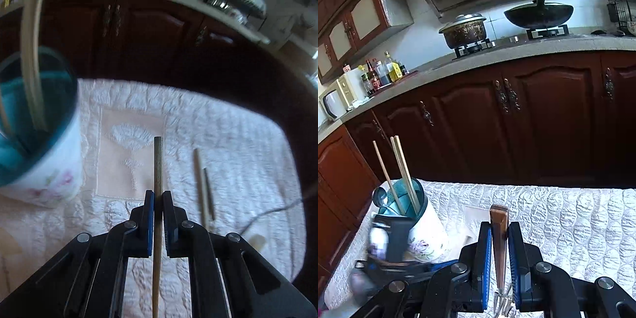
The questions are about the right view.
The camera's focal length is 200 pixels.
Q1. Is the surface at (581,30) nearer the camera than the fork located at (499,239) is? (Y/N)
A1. N

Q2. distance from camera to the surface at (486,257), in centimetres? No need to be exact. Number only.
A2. 8

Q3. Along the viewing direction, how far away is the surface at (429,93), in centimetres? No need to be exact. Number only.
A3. 92

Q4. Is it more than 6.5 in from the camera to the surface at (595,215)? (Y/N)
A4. Y

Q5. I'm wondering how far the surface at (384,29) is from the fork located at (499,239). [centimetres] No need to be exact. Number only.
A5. 144

